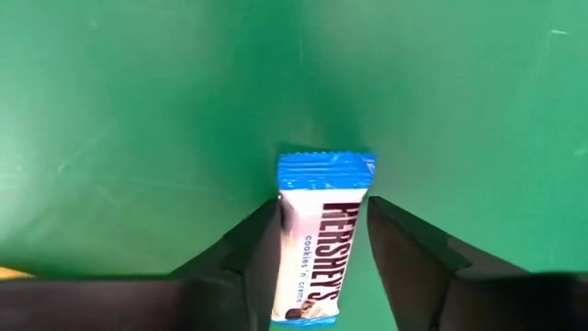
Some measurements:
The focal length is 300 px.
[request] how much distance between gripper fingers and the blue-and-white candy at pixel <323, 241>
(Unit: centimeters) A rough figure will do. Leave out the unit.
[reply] 1
